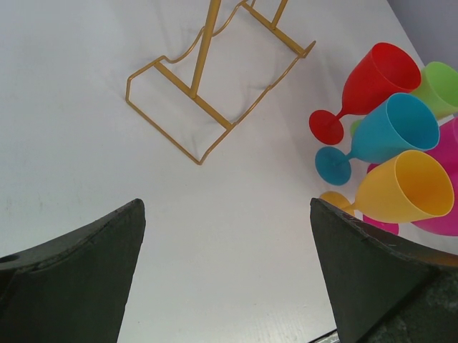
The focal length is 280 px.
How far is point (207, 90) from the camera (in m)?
0.47
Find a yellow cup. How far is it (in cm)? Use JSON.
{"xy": [409, 189], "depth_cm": 36.5}
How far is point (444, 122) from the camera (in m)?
0.64
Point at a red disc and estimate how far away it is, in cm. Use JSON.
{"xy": [328, 131], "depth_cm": 51.9}
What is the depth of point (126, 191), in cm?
37.3
